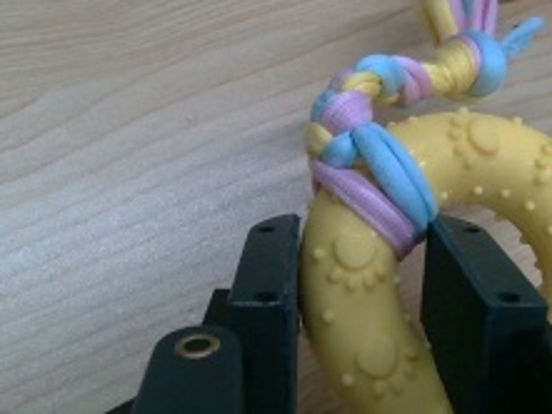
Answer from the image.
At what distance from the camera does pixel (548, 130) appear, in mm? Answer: 166 millimetres
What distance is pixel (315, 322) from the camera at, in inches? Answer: 3.7 inches
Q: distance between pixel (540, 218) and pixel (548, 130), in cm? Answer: 8.2 centimetres
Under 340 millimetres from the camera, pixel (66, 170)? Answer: Yes
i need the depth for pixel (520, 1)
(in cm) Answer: 18.8 centimetres
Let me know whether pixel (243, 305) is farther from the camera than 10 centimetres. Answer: No
